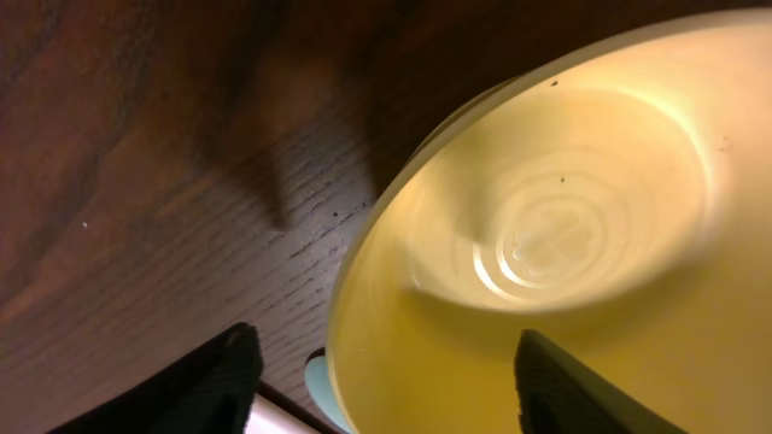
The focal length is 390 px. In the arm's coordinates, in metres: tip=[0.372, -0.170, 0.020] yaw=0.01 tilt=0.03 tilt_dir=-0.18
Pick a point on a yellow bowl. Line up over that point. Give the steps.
Yellow bowl: pixel (567, 222)
Where the gripper would land: (381, 359)
Gap right in the image ≈ 0.053 m
Gap up in the image ≈ 0.022 m
Image right, in the arm's axes = (cos(yaw), sin(yaw)) = (cos(0.01), sin(0.01)) = (1.000, 0.010)
Image up, in the arm's axes = (-sin(yaw), cos(yaw)) = (-0.010, 1.000)
Move = gap right * image right + gap up * image up = 0.053 * (1.000, 0.010) + 0.022 * (-0.010, 1.000) = (0.053, 0.023) m
New position = tip + move = (0.372, -0.170) + (0.053, 0.023) = (0.425, -0.147) m
Distance to move = sqrt(0.053^2 + 0.023^2) = 0.058 m
Lined up to begin with (within 0.02 m)? 0.058 >= 0.02, so no
